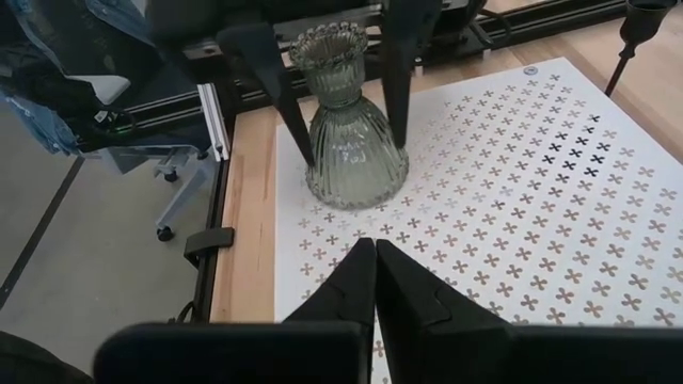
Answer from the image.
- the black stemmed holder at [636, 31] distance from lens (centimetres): 27.6
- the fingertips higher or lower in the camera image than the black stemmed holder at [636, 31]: lower
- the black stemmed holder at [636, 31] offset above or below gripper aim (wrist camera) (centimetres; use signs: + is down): -8.1
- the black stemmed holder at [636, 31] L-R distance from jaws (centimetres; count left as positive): -22.5
